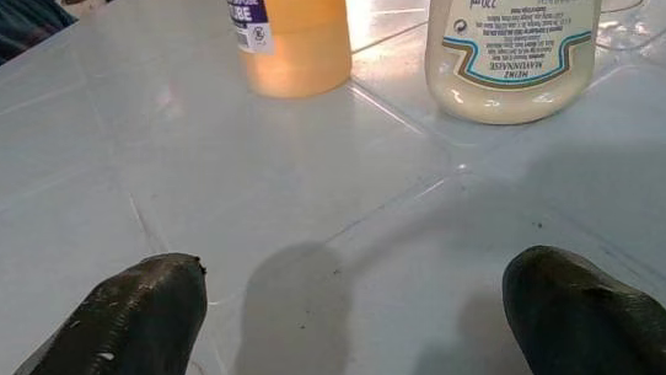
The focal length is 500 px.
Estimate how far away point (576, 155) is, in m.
0.165
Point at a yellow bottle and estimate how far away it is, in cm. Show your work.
Location: (289, 12)
Edges: (236, 29), (346, 18)
Size in pixels = sqrt((346 - 236)^2 + (29 - 18)^2) = 111 px
Actual size ≈ 4.8 cm
Depth = focal length * actual size / size in pixels = 500 * 4.8 / 111 = 21.6 cm
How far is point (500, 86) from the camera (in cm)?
17.4
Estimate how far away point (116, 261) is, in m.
0.159
